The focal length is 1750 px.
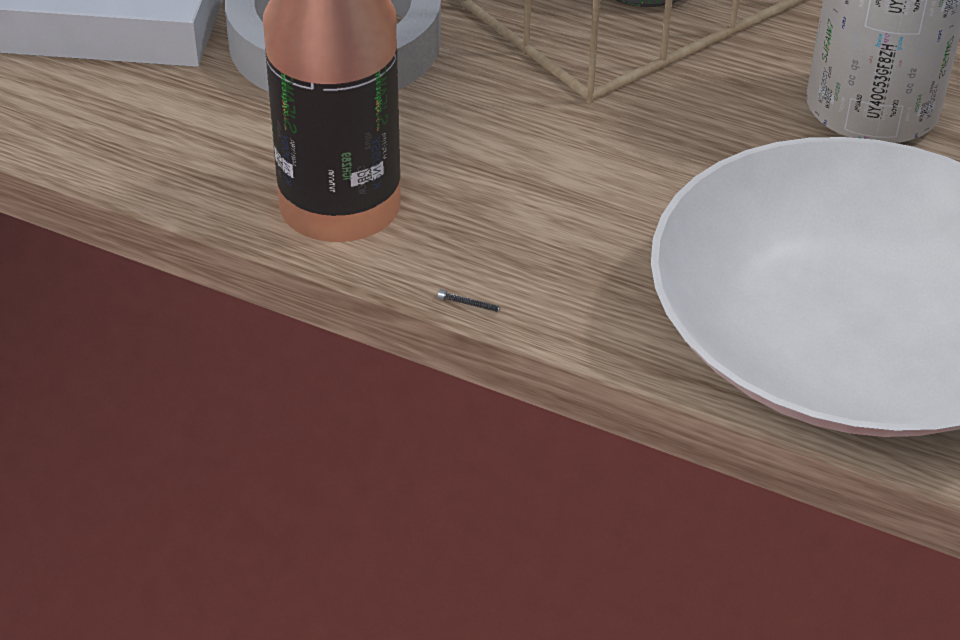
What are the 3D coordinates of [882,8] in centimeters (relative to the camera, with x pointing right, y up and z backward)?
(17.3, 13.4, -75.3)

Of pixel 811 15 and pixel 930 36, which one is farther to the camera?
pixel 811 15

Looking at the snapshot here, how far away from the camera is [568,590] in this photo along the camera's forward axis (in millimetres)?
1472

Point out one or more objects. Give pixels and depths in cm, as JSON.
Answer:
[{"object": "bolt", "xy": [465, 300], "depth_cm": 72.6}]

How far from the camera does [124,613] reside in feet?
4.756

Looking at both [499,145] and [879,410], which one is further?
[499,145]

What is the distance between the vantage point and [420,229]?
763 mm

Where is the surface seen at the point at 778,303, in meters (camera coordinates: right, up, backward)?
(0.124, 0.007, -0.726)

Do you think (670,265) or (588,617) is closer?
(670,265)

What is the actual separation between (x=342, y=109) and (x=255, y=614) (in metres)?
0.823

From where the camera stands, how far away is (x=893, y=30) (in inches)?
29.87

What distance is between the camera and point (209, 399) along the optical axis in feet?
5.334

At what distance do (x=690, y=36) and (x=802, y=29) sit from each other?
2.25 inches

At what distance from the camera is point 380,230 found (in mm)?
761

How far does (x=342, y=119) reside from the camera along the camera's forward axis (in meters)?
0.711

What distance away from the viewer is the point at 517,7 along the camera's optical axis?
0.887 meters

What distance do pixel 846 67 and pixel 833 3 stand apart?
0.029 metres

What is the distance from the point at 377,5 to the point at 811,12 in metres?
0.285
